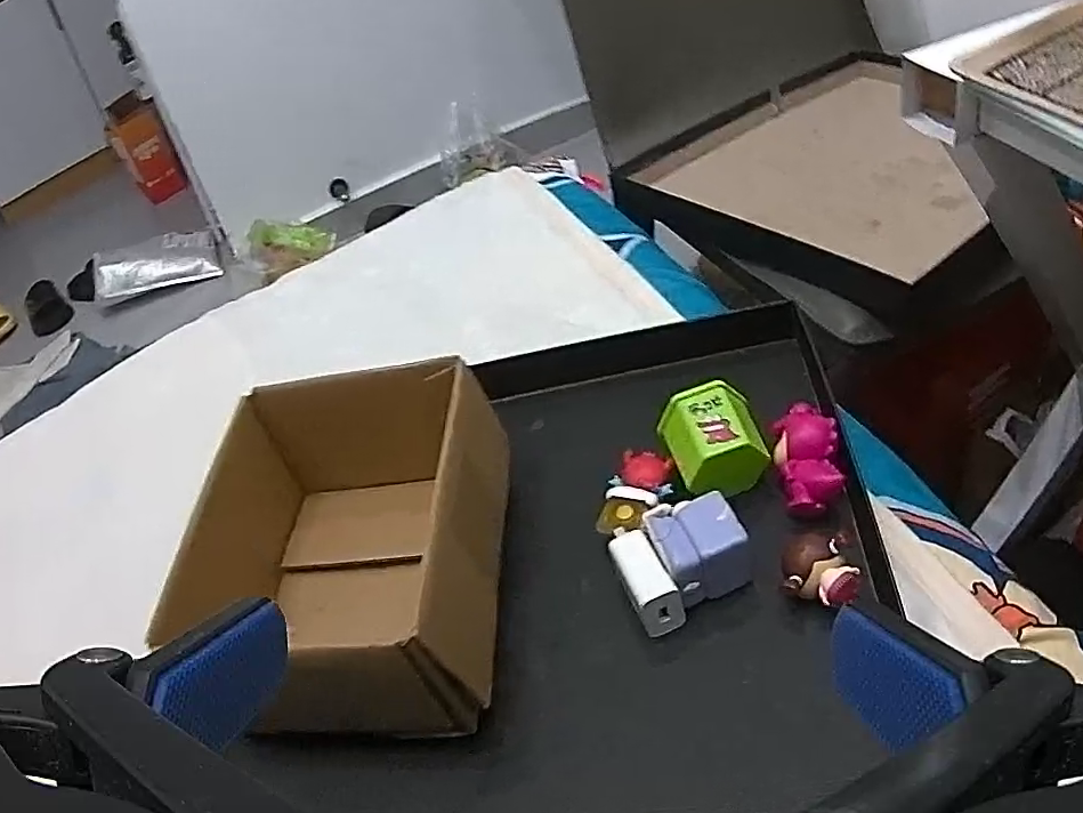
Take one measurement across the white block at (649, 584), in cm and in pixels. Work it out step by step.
Real span ≈ 6.1 cm
Edge pixels: (623, 532), (672, 630)
Span in pixels = sqrt((672 - 623)^2 + (630 - 532)^2) = 110 px
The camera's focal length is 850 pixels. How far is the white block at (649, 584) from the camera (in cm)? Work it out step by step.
Distance = focal length * real span / span in pixels = 850 * 6.1 / 110 = 47.1 cm
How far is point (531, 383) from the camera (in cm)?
62.3
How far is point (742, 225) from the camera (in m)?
0.699
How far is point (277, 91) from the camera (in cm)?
162.8
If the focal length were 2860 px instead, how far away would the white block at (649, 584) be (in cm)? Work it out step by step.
Distance = focal length * real span / span in pixels = 2860 * 6.1 / 110 = 158.6 cm
